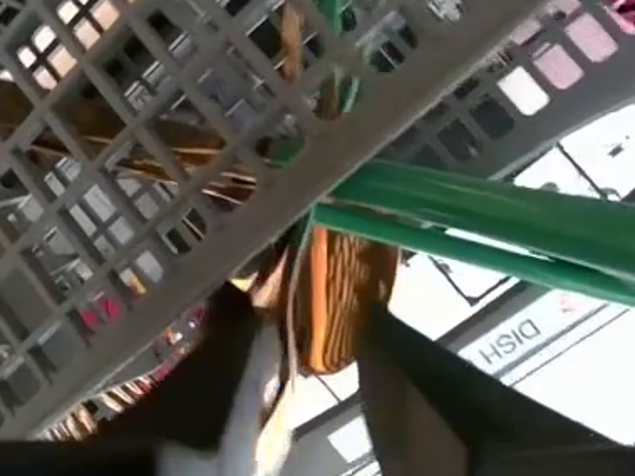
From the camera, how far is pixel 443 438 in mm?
66

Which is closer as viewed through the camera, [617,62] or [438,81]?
[438,81]

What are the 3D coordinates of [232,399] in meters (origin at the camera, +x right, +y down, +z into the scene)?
(-0.011, 0.020, 0.065)

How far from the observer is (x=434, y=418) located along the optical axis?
68 mm

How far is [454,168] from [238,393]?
121 millimetres

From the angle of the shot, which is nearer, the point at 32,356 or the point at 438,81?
the point at 438,81

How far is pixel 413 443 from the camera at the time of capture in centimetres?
7.4

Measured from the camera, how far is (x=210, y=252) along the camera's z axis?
0.092 meters

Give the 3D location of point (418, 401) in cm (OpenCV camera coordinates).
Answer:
(1.3, 2.1, 7.2)

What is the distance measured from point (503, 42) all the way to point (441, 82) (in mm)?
10

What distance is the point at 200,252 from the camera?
0.302ft

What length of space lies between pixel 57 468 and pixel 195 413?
2.9 centimetres

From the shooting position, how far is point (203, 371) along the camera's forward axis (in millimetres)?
71

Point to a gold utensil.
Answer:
[329, 302]

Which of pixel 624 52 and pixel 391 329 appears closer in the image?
pixel 391 329

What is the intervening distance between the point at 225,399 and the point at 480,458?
2.9cm

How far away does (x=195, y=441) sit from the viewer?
2.13 inches

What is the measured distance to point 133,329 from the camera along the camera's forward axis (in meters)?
0.096
